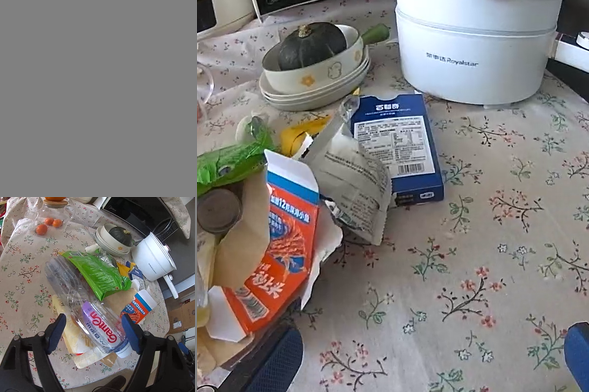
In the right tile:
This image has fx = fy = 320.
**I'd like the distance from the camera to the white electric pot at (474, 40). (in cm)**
~32.1 cm

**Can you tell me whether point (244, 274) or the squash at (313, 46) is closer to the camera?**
Point (244, 274)

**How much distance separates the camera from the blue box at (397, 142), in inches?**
~13.1 in

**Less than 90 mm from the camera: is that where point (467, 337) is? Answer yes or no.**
No

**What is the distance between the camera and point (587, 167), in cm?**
~32.1 cm

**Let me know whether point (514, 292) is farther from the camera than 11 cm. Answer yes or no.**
Yes

